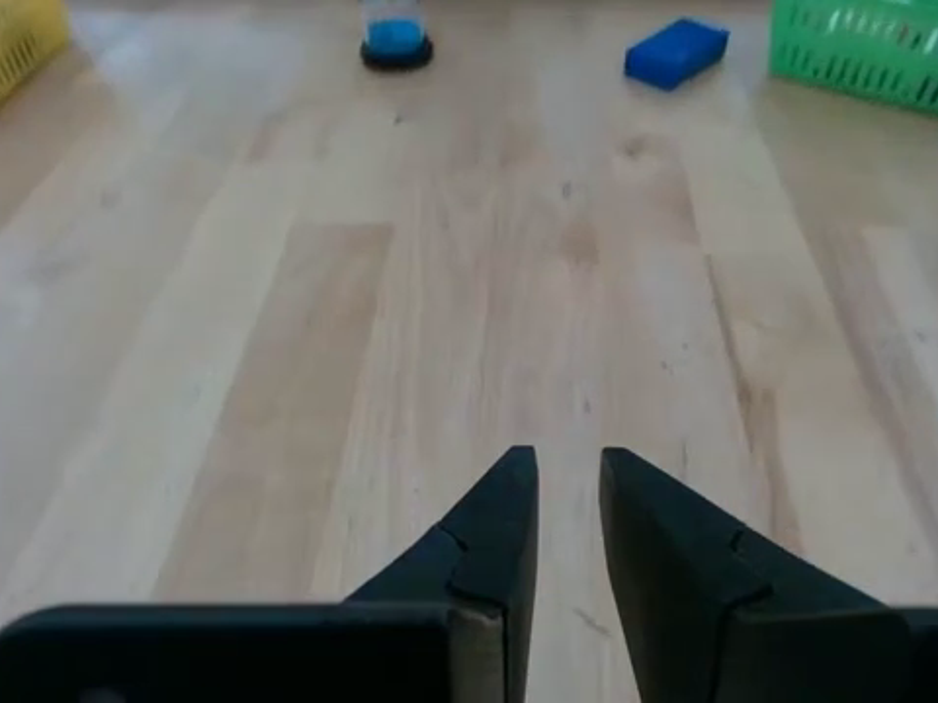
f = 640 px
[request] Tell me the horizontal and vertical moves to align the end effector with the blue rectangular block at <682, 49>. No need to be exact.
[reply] Right by 9 cm and up by 10 cm
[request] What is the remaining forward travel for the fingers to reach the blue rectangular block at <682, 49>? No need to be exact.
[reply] 31 cm
